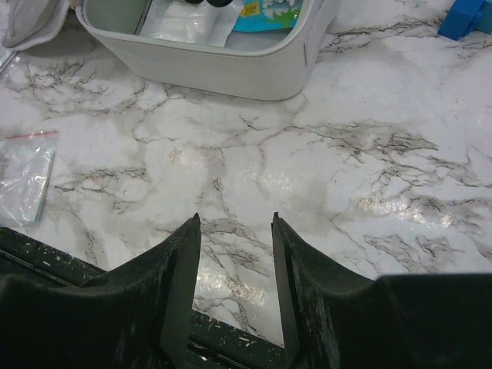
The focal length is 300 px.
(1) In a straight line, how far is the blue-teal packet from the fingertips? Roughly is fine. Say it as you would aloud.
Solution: Ten inches.
